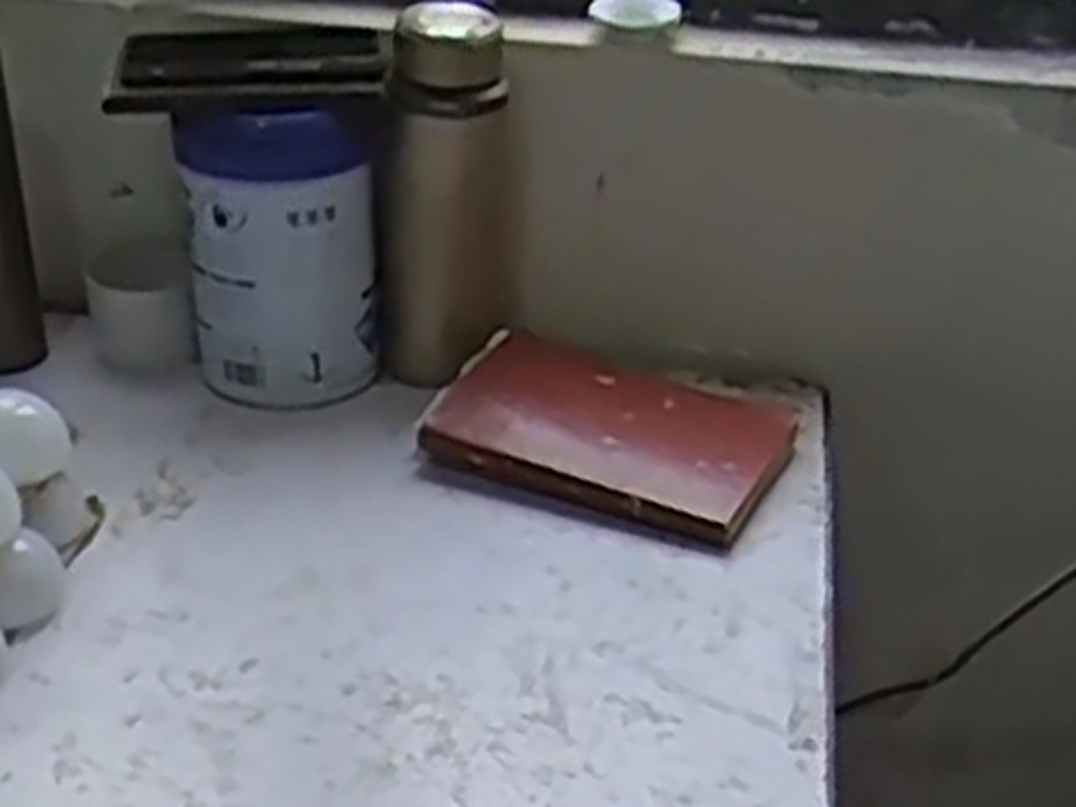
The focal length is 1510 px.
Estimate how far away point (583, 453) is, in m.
0.953
